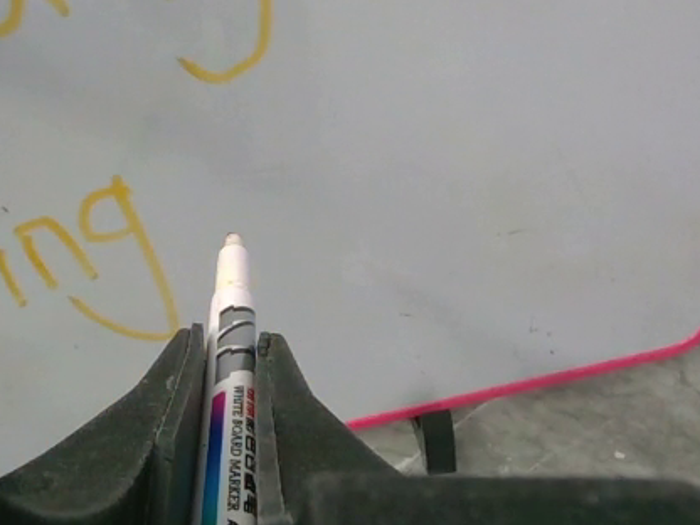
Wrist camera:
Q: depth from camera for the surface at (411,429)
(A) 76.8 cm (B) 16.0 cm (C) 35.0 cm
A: C
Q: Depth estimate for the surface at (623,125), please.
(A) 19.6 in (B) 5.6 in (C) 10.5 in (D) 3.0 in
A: C
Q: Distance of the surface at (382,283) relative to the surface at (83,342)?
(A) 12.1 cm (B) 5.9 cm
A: A
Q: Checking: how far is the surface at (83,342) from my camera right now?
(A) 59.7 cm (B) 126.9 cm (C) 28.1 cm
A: C
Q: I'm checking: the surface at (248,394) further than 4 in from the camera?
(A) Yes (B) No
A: A
